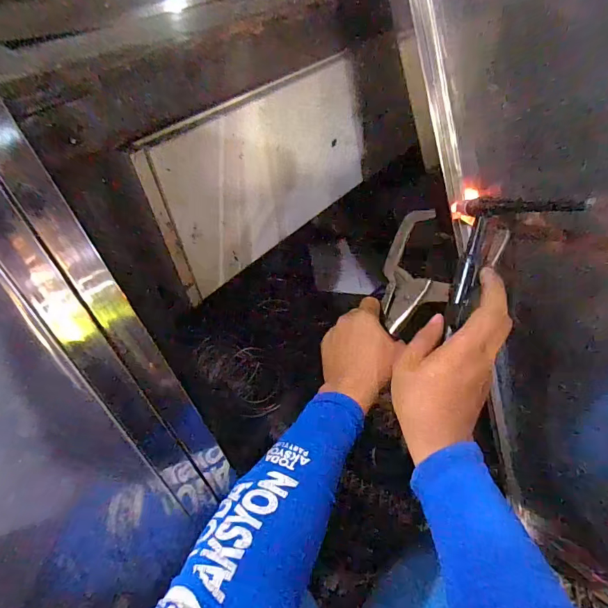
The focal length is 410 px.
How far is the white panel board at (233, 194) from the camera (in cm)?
57.3
